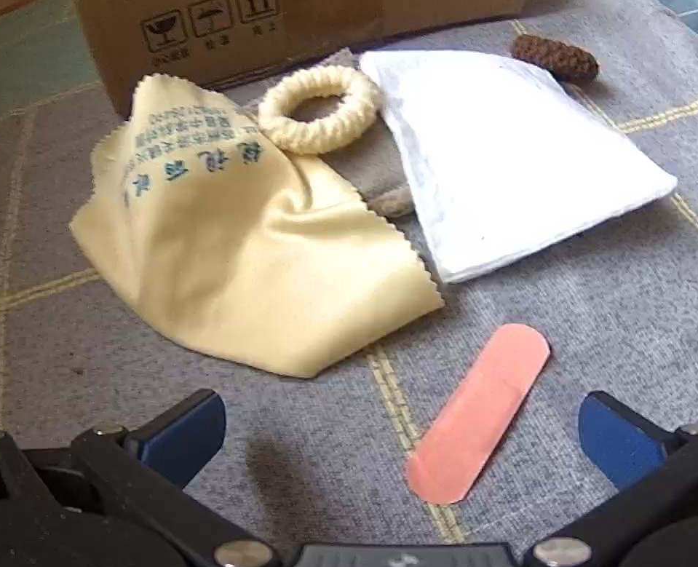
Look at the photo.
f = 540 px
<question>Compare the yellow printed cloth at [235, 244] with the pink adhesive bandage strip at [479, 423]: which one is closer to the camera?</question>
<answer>the pink adhesive bandage strip</answer>
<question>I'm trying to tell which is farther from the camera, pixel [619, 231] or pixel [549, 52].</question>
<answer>pixel [549, 52]</answer>
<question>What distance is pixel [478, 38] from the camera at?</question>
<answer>28.7 cm</answer>
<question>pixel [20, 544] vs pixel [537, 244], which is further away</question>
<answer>pixel [537, 244]</answer>
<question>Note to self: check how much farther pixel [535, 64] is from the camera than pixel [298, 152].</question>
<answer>4.2 cm</answer>
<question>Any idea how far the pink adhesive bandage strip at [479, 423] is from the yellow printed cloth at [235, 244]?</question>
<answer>10.5 cm</answer>
